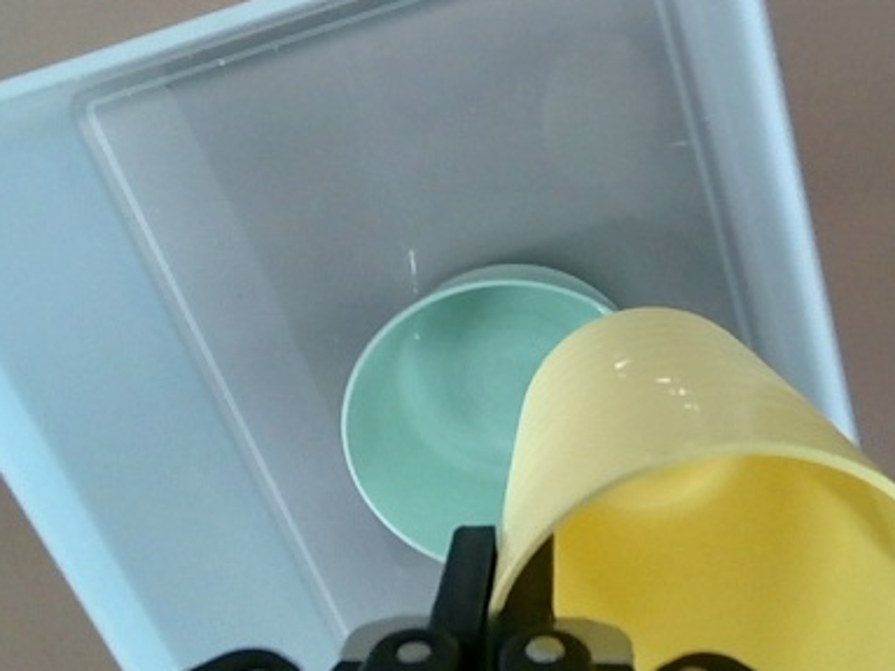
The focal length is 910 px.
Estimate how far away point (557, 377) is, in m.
0.209
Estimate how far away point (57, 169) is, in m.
0.319
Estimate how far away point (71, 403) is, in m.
0.299
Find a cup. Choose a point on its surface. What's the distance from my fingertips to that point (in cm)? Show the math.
Where the fingertips would meet: at (501, 579), depth ≈ 16.4 cm
Cup: at (435, 391), depth ≈ 36.1 cm
Forward = object depth − fingertip depth = 36.1 − 16.4 = 19.7 cm
Right of the fingertips ≈ -3.9 cm
Down from the fingertips ≈ -0.1 cm
Total distance = √(forward² + right² + down²) = √(19.7² + (-3.9)² + (-0.1)²) = 20.1 cm
